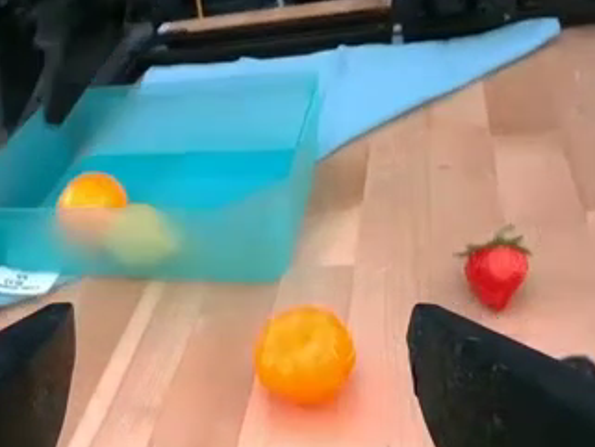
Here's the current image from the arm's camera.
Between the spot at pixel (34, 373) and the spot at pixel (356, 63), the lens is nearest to the spot at pixel (34, 373).
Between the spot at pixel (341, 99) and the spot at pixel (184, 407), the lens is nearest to the spot at pixel (184, 407).
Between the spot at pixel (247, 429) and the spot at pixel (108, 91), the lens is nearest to the spot at pixel (247, 429).
